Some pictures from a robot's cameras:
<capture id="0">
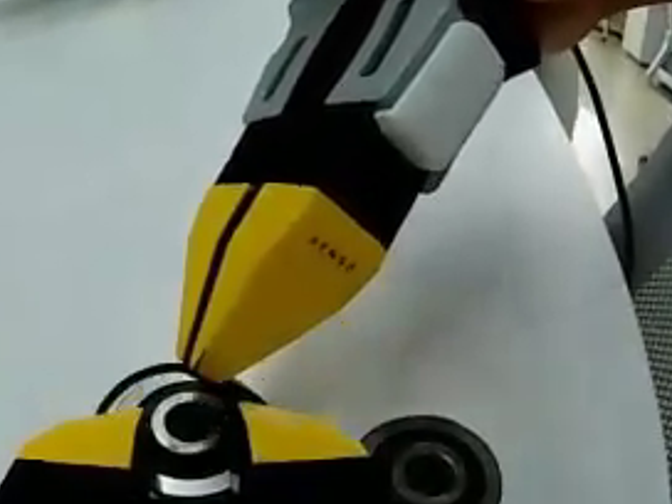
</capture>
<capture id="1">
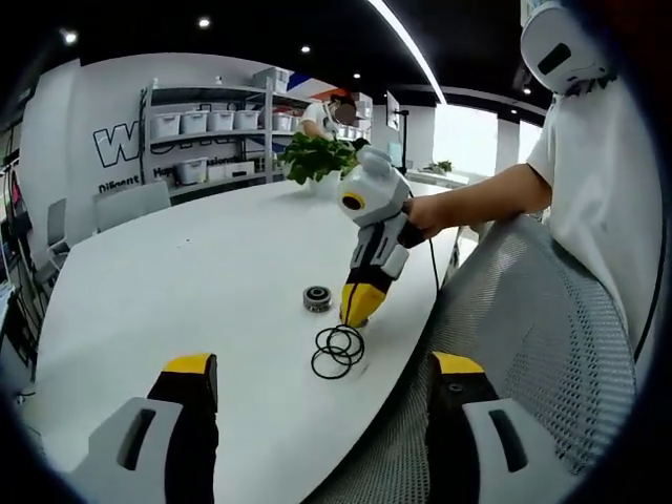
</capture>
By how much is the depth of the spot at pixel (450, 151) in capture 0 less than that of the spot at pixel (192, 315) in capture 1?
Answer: 16.9 cm.
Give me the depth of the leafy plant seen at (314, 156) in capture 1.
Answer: About 88.3 cm.
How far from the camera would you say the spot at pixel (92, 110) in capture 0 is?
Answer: About 31.5 cm.
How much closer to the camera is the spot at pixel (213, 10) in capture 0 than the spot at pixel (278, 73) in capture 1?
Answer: 154.8 cm.
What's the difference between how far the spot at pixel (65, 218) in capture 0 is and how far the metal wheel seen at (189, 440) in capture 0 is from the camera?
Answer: About 9.2 cm.
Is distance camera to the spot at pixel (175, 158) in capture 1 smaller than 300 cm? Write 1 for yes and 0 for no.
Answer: 1
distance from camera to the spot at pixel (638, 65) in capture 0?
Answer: About 385.8 cm.
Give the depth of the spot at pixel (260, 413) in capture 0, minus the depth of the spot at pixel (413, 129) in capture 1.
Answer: -483.5 cm.
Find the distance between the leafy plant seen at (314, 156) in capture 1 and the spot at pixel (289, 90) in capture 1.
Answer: About 322.6 cm.
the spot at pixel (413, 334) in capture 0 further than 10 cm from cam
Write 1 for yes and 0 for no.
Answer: 1
